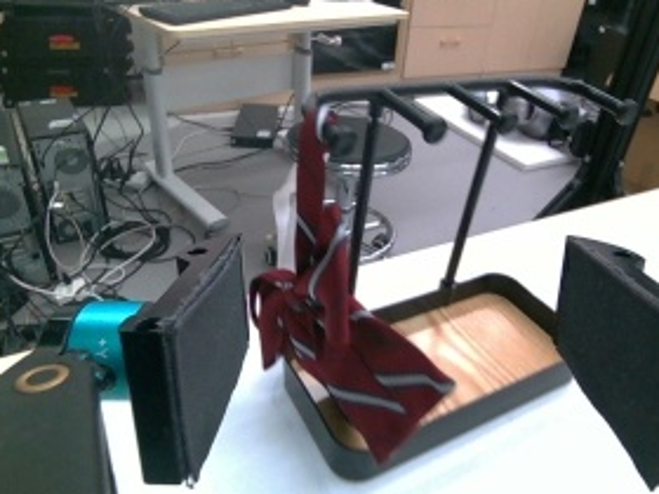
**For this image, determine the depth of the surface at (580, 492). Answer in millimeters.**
~285 mm.

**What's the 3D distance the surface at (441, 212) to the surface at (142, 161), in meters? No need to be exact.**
~1.15 m.

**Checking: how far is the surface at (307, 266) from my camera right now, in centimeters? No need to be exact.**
~24 cm.

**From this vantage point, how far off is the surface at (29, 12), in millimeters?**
~2213 mm.

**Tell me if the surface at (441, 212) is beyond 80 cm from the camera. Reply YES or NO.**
YES.

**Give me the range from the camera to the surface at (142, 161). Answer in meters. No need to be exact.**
~1.98 m.

